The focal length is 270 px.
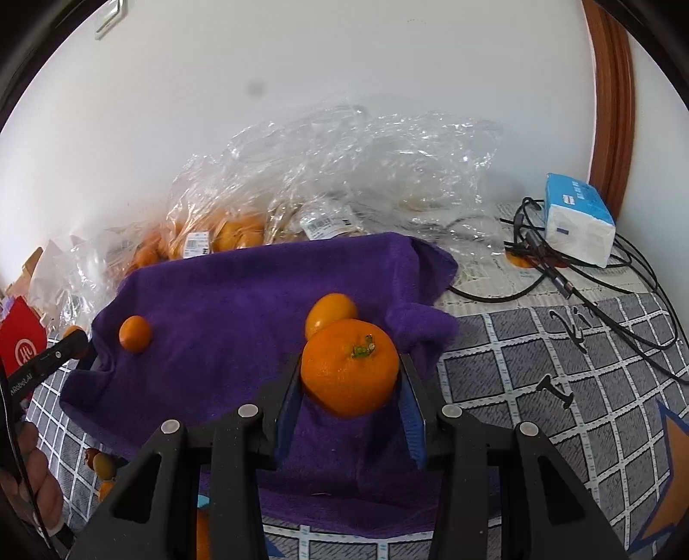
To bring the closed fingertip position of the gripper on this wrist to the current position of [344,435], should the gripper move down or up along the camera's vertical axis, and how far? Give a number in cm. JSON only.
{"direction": "down", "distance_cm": 4.5}

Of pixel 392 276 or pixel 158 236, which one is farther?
pixel 158 236

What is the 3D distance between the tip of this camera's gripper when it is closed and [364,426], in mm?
40

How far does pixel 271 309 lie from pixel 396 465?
0.160m

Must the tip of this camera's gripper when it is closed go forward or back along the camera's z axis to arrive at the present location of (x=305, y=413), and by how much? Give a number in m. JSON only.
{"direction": "forward", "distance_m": 0.021}

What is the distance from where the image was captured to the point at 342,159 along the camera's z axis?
271 mm

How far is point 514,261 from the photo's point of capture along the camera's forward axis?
23.1 centimetres

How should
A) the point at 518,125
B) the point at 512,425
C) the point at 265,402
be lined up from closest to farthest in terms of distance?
1. the point at 265,402
2. the point at 512,425
3. the point at 518,125

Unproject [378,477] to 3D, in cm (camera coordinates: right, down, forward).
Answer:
(1.5, 9.6, 11.3)

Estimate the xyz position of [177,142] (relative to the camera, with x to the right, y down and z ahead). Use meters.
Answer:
(-0.271, -0.237, 0.300)

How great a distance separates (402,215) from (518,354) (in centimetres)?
18.5

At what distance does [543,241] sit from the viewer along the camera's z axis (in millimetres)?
230

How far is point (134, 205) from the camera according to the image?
36.6cm

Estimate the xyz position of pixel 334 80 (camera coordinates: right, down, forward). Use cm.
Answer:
(-1.9, -27.0, 25.6)

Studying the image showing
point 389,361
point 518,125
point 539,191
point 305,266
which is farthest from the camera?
point 539,191

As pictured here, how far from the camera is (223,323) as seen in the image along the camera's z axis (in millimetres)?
218

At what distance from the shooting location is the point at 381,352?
101 millimetres

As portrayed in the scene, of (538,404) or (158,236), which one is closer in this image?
(538,404)

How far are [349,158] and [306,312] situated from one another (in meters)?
0.177

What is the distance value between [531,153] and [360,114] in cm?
26.3

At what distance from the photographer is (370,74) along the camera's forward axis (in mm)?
249

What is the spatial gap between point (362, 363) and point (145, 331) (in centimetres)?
23.3

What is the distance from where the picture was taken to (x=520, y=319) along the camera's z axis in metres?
0.174

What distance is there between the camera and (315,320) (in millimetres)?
177

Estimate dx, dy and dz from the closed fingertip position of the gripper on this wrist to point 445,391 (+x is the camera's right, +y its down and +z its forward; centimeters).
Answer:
(5.9, 2.6, 2.3)

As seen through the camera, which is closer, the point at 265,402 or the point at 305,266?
the point at 265,402

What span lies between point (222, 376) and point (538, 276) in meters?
0.291
